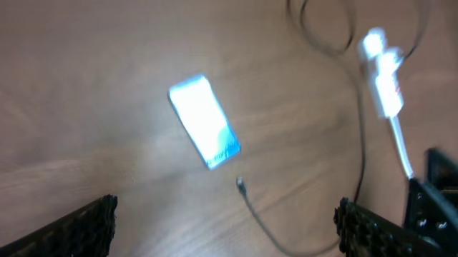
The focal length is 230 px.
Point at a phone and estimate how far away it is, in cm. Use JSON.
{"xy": [191, 96], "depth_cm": 40.7}
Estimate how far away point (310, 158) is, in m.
0.497
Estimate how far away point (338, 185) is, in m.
0.519
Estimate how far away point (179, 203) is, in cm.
39.9
